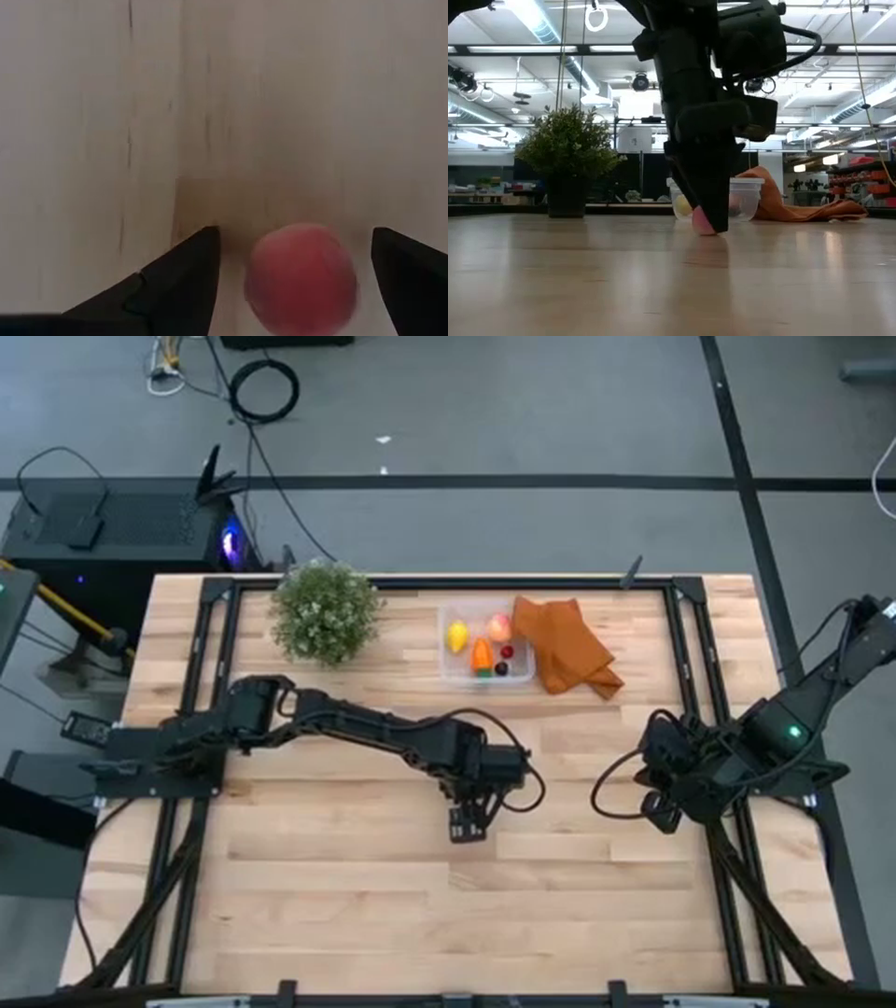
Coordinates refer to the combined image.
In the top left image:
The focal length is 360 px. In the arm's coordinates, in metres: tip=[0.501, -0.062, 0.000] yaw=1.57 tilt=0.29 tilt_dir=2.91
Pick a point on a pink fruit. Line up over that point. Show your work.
Pink fruit: pixel (302, 281)
Spot straight below the gripper: (298, 248)
Gap right in the picture ≈ -0.002 m
Gap up in the picture ≈ -0.004 m
Picture right, in the arm's axes = (cos(yaw), sin(yaw)) = (cos(1.57), sin(1.57)) = (0.001, 1.000)
Picture up, in the arm's axes = (-sin(yaw), cos(yaw)) = (-1.000, 0.001)
Move = gap right × picture right + gap up × picture up = -0.002 × (0.001, 1.000) + (-0.004) × (-1.000, 0.001) = (0.004, -0.002) m
New position = tip + move = (0.501, -0.062) + (0.004, -0.002) = (0.505, -0.064) m
Distance to move = √(0.004² + (-0.002)²) = 0.004 m
Lined up before the move (within 0.02 m)? 0.004 < 0.02, so yes
